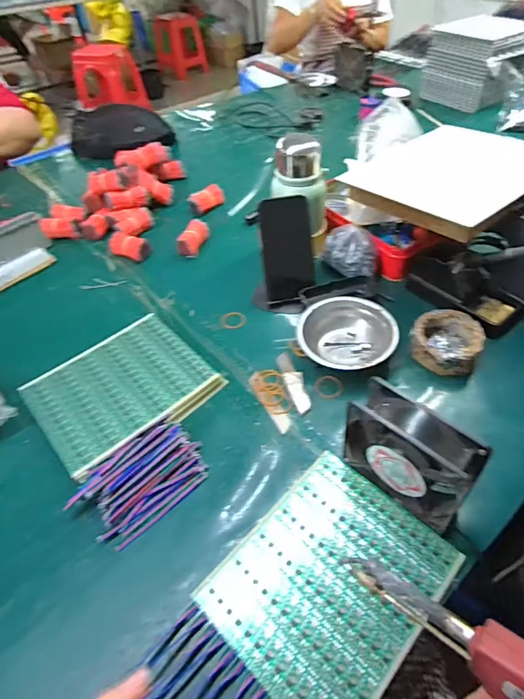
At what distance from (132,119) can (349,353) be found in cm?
81.9

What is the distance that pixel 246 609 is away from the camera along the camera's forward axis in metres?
0.377

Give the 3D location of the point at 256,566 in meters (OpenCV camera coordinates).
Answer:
(-0.004, 0.205, 0.402)

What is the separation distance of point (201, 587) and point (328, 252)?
0.480m

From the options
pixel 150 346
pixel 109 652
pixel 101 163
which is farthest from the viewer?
pixel 101 163

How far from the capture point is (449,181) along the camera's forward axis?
58.8cm

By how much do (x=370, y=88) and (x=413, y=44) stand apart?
0.418 m

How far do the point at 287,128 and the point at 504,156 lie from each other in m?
0.682

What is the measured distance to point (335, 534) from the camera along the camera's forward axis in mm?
412

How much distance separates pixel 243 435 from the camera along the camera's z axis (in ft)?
1.637

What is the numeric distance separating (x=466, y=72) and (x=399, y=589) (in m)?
1.345

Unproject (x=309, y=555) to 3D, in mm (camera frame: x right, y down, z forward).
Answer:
(46, 196, 402)

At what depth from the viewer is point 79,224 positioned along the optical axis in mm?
784

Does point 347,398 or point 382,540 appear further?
point 347,398

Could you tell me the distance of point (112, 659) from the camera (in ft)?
1.196

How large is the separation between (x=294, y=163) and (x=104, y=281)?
0.363m

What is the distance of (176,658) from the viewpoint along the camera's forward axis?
35.7cm

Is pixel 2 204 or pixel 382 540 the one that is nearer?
pixel 382 540

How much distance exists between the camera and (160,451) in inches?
18.47

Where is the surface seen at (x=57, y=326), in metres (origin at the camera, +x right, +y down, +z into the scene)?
(-0.321, -0.037, 0.682)

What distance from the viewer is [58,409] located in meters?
0.523

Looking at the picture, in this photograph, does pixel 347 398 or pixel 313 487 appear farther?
pixel 347 398

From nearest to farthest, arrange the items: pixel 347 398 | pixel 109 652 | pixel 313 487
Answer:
pixel 109 652, pixel 313 487, pixel 347 398
